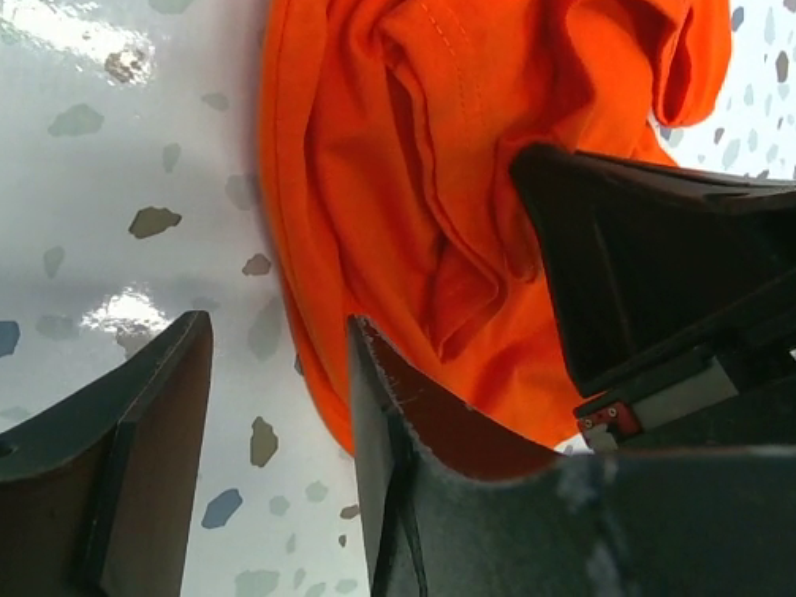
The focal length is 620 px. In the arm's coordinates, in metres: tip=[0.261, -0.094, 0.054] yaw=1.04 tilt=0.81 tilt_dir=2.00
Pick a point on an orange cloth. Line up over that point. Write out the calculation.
Orange cloth: pixel (475, 7)
Where the gripper would land: (198, 273)
Error right in the image ~ 0.068 m
Error up in the image ~ 0.078 m
Image right, in the arm's axes = (cos(yaw), sin(yaw)) = (cos(1.04), sin(1.04)) = (0.506, 0.862)
Image up, in the arm's axes = (-sin(yaw), cos(yaw)) = (-0.862, 0.506)
Move = error right * image right + error up * image up = 0.068 * (0.506, 0.862) + 0.078 * (-0.862, 0.506) = (-0.033, 0.098) m
New position = tip + move = (0.261, -0.094) + (-0.033, 0.098) = (0.228, 0.004) m
Distance to move = sqrt((-0.033)**2 + 0.098**2) = 0.103 m
Already lined up (within 0.02 m)? 0.103 >= 0.02, so no
